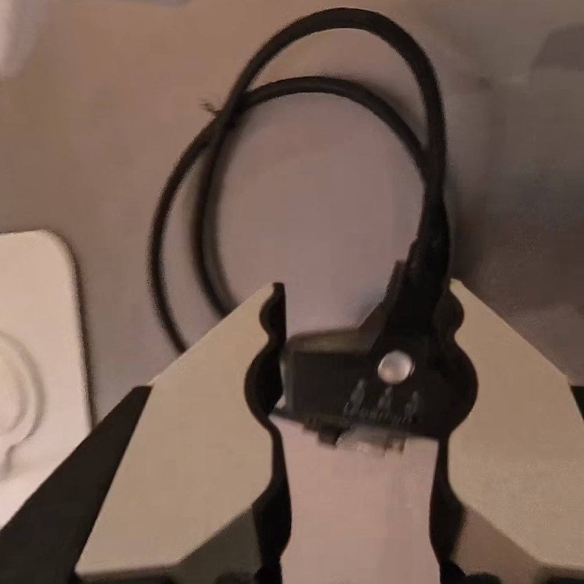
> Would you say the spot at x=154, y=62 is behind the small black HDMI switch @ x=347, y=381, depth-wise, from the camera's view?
Yes.
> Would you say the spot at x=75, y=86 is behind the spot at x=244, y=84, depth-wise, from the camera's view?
Yes.
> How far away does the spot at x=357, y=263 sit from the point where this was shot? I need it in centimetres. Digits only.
25.3
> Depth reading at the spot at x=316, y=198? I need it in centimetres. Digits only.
26.3
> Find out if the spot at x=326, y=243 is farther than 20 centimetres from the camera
Yes.
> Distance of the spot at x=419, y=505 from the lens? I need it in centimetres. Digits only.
24.0
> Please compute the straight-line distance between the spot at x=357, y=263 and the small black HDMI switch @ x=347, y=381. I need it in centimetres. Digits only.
7.1
